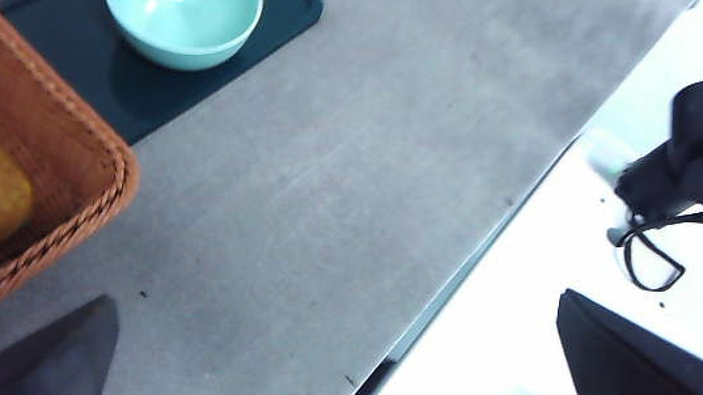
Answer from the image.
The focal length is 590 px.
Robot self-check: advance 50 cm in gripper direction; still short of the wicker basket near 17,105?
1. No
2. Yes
1. No

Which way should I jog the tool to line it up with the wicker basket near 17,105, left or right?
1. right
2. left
2. left

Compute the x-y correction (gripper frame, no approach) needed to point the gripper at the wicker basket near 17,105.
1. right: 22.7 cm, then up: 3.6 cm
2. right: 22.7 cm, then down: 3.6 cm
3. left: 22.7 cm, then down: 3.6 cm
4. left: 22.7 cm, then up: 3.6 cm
3. left: 22.7 cm, then down: 3.6 cm

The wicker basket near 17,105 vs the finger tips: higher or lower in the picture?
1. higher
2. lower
1. higher

